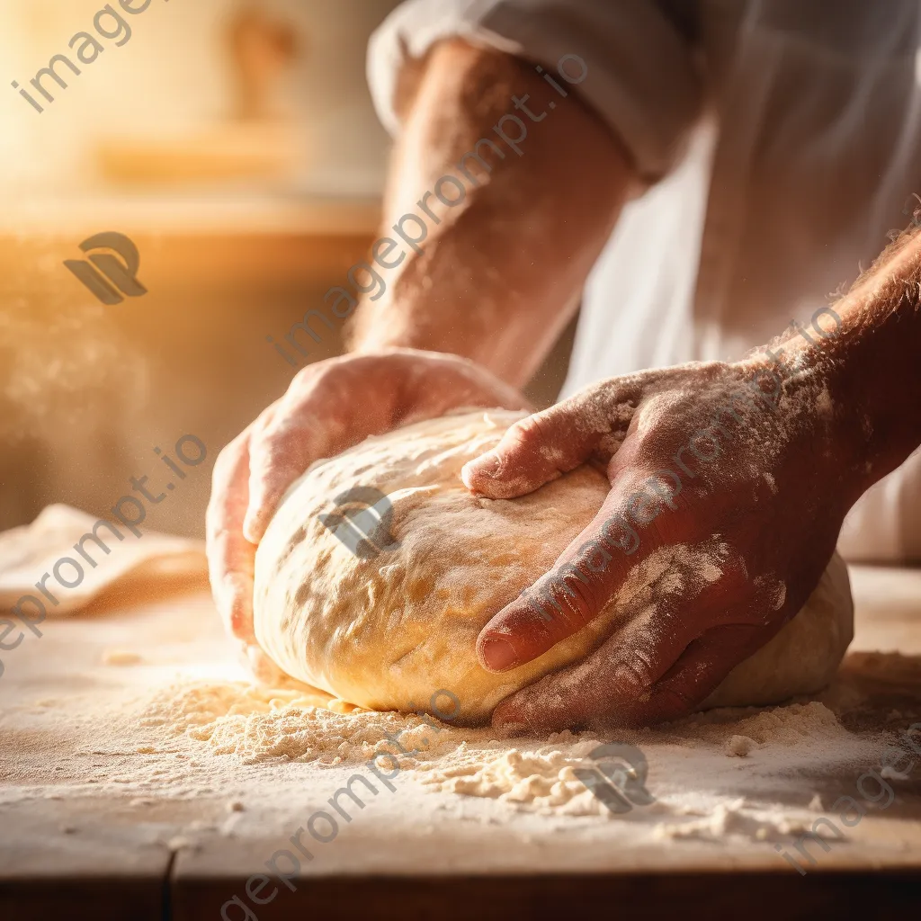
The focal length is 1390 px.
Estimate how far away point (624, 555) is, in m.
0.558
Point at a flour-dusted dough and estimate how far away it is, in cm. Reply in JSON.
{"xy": [462, 580], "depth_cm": 57.9}
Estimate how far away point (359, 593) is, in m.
0.598
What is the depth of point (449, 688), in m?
0.576
